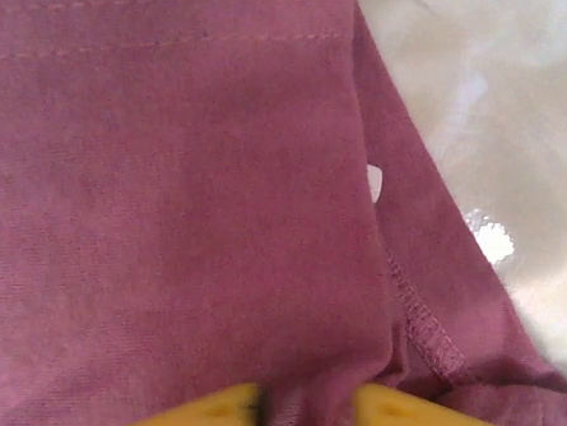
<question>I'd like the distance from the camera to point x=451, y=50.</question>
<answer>Roughly 9.5 cm</answer>
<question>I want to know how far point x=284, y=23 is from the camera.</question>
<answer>Roughly 9.2 cm</answer>
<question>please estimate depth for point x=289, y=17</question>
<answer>Roughly 9.2 cm</answer>
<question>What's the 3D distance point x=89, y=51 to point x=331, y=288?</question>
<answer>Roughly 6.5 cm</answer>
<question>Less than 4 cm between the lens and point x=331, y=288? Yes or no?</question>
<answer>No</answer>
